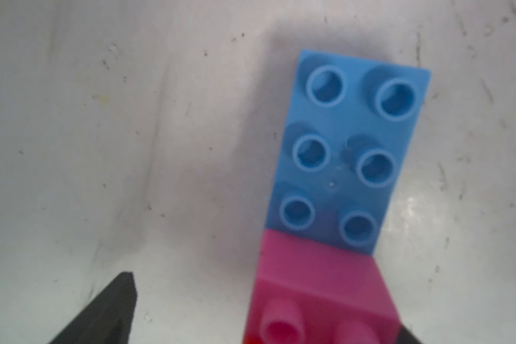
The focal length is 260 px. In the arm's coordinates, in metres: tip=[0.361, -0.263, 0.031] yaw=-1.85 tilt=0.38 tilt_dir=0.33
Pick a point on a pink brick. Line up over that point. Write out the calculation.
Pink brick: at (323, 309)
Spot straight below the gripper: (243, 272)
Error right in the picture ≈ 0.027 m
Error up in the picture ≈ 0.019 m, after correcting for the viewing angle (in raw pixels, the point is below the landing spot)
Picture right, in the arm's axes = (cos(yaw), sin(yaw)) = (cos(-1.85), sin(-1.85)) = (-0.276, -0.961)
Picture up, in the arm's axes = (-sin(yaw), cos(yaw)) = (0.961, -0.276)
Move = error right × picture right + error up × picture up = 0.027 × (-0.276, -0.961) + 0.019 × (0.961, -0.276) = (0.011, -0.031) m
Target = tip + move = (0.361, -0.263) + (0.011, -0.031) = (0.372, -0.294) m
Length of the move = √(0.011² + (-0.031)²) = 0.033 m
Already lined up (within 0.02 m)? 0.033 ≥ 0.02, so no
